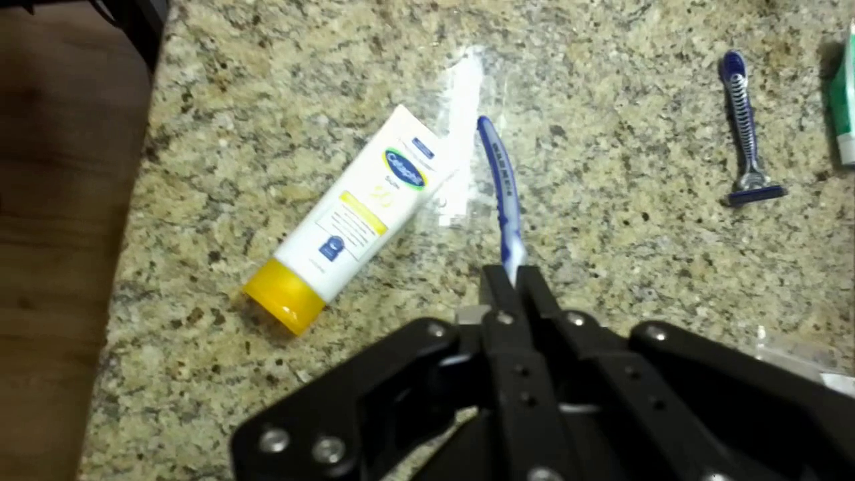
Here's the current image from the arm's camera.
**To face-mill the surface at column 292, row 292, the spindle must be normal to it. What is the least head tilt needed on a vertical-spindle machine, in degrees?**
7 degrees.

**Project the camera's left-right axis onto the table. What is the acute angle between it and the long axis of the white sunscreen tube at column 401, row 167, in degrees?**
51 degrees.

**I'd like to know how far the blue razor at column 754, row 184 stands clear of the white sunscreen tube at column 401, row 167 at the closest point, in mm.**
224 mm.

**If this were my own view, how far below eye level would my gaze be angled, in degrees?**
76 degrees.

